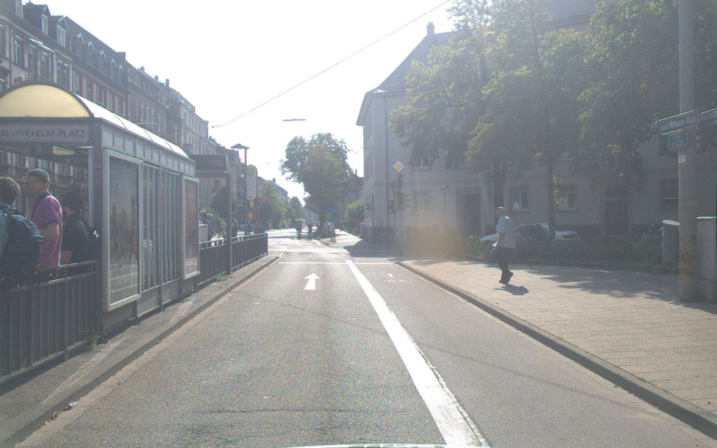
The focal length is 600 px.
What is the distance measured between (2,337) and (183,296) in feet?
20.8

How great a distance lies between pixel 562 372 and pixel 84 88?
59.5 m

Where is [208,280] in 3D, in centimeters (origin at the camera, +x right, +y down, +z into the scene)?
(-351, 129, 1363)

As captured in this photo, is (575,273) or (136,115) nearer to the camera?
(575,273)

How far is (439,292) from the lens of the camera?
1343 cm

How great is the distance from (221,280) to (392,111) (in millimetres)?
30367

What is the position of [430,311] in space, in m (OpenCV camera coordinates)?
(1.17, 1.54, 10.65)

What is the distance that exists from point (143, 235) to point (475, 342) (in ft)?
16.1

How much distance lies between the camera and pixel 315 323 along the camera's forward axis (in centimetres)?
921

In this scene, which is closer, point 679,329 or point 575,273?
point 679,329

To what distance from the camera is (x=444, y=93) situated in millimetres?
35694

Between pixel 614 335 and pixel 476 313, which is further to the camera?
pixel 476 313

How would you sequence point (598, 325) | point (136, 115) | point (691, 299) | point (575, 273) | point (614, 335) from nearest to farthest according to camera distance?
point (614, 335) < point (598, 325) < point (691, 299) < point (575, 273) < point (136, 115)

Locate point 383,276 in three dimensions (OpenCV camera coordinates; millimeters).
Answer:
(575, 1601, 18234)

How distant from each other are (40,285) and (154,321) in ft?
12.2

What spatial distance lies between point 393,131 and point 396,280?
27.7 meters

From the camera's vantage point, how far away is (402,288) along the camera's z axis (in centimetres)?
1465

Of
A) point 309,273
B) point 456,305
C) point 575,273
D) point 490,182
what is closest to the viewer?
point 456,305

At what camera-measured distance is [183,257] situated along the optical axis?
11.0 meters

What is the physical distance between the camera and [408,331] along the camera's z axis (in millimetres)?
8565

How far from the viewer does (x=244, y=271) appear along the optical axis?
1836cm

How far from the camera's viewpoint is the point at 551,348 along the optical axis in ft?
25.1

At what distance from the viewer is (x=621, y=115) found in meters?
14.9
